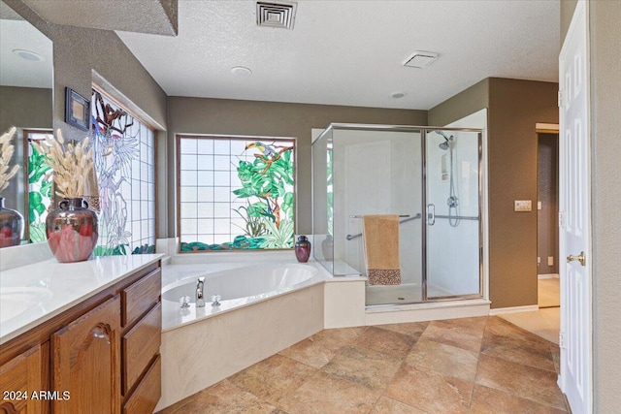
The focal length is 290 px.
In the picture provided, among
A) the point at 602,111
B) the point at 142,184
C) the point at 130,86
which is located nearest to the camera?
the point at 602,111

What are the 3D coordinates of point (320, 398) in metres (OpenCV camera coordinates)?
(0.06, 1.11, 1.71)

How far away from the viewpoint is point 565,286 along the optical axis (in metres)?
1.71

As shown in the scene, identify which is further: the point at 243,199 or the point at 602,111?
the point at 243,199

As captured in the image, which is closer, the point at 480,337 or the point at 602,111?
the point at 602,111

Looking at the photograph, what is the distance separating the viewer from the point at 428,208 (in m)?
3.06

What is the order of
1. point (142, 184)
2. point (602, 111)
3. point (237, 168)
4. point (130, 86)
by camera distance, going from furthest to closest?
point (237, 168) → point (142, 184) → point (130, 86) → point (602, 111)

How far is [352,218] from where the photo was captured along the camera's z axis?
9.80 ft

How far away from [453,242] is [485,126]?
1258 mm

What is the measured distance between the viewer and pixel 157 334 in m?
1.51

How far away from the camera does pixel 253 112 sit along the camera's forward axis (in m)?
3.51

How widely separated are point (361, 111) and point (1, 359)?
148 inches

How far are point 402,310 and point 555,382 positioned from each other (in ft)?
3.84

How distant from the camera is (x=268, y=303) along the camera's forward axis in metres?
2.17

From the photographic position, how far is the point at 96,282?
985mm

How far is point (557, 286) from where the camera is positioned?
3.83 m

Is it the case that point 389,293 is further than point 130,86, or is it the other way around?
point 389,293

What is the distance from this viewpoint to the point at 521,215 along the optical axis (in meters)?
2.98

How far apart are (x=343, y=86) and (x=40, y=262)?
2.85 metres

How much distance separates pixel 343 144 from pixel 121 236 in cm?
215

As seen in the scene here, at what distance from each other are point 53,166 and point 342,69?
229cm

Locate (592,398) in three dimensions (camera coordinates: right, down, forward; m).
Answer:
(1.20, 0.82, 1.25)

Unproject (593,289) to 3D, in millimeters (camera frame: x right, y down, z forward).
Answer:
(1219, 356, 1266)
